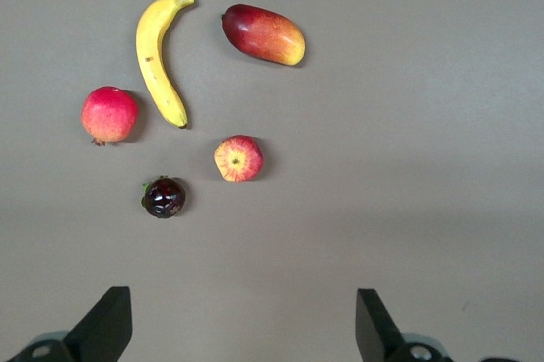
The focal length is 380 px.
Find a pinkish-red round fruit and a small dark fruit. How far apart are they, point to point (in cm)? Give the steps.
Pinkish-red round fruit: at (109, 110), depth ≈ 52.6 cm
Small dark fruit: at (164, 195), depth ≈ 55.3 cm
Offset in the image plane ≈ 13.7 cm
Depth offset = 55.3 − 52.6 = 2.7 cm
Distance = √(offset in the image plane² + depth offset²) = √(13.7² + 2.7²) = 14.0 cm
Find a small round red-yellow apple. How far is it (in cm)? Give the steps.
Location: (238, 157)
Opposite edges: (231, 137), (246, 180)
Apparent size = √((246 − 231)² + (180 − 137)²) = 46 px
Physical size ≈ 6.2 cm
Distance = focal length × physical size / apparent size = 380 × 6.2 / 46 = 51.2 cm
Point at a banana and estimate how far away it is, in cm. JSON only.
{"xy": [158, 17], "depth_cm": 53.5}
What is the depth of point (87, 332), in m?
0.12
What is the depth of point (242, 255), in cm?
60.7
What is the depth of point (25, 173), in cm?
60.3
